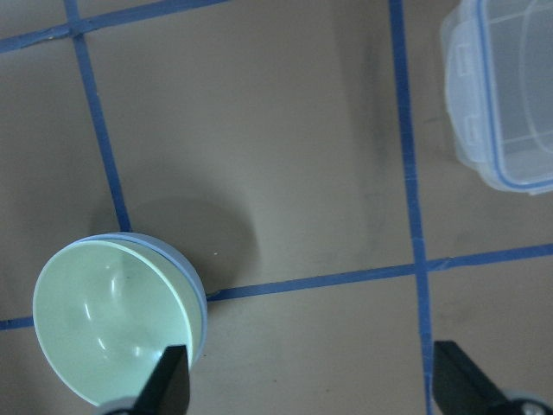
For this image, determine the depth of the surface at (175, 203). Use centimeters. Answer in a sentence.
Along the camera's viewing axis, the surface at (175, 203) is 34.5 centimetres out.
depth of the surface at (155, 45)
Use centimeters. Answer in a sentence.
The range from the camera to the surface at (155, 45) is 31.6 centimetres.
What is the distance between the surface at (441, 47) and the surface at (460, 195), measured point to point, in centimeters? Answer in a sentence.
Measured point to point, the surface at (441, 47) and the surface at (460, 195) are 11.6 centimetres apart.
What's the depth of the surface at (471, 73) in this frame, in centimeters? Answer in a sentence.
The surface at (471, 73) is at a depth of 24.3 centimetres.
